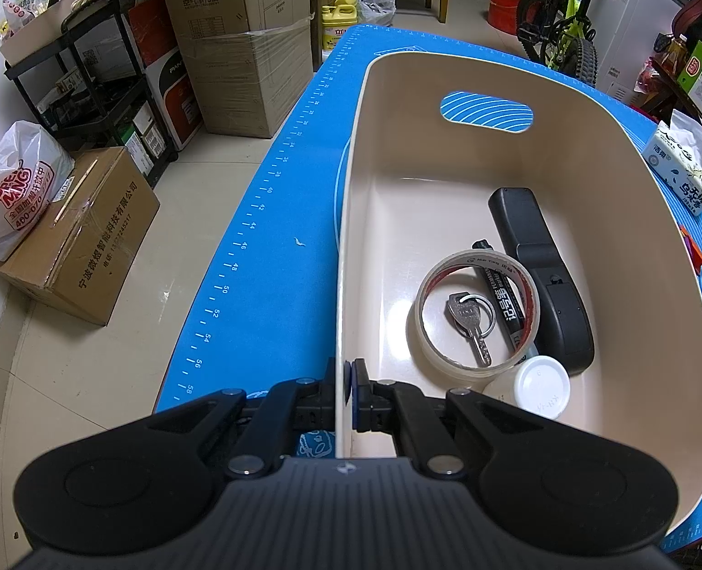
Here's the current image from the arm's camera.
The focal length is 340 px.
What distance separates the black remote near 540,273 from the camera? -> About 23.1 cm.
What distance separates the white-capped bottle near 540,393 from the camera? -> About 15.4 cm.
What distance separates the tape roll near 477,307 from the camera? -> About 23.2 cm.
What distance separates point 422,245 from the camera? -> About 25.9 cm.
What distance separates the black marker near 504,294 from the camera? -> About 23.1 cm.
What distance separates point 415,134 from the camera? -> About 25.0 cm.
